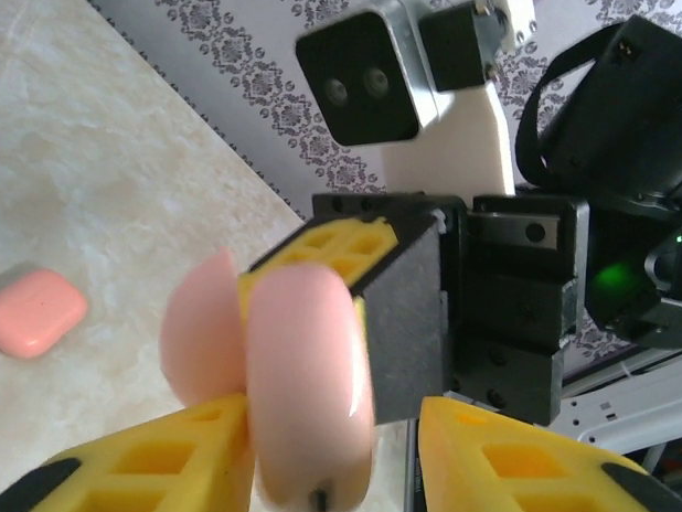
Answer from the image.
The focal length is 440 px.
Operator: What distance separates the surface at (x=359, y=342) from the camera in centimetres?
Robot: 7.5 cm.
Operator: What distance separates the closed salmon-pink case near (x=34, y=310) from the camera in centimetres?
Robot: 26.3 cm.
Operator: What distance separates the surface at (x=523, y=341) from the camera in centimetres?
Robot: 13.2 cm.
Operator: What distance separates the surface at (x=660, y=256) from the camera in centimetres?
Robot: 20.5 cm.
Operator: What distance separates the surface at (x=380, y=299) from the camera in centimetres?
Robot: 10.7 cm.
Operator: What distance separates the surface at (x=300, y=292) from the camera in centimetres?
Robot: 7.7 cm.
Operator: Give me the difference in range between the surface at (x=106, y=228) and the surface at (x=329, y=24), the first being farther. I need it in centimetres.
Robot: 23.7 cm.
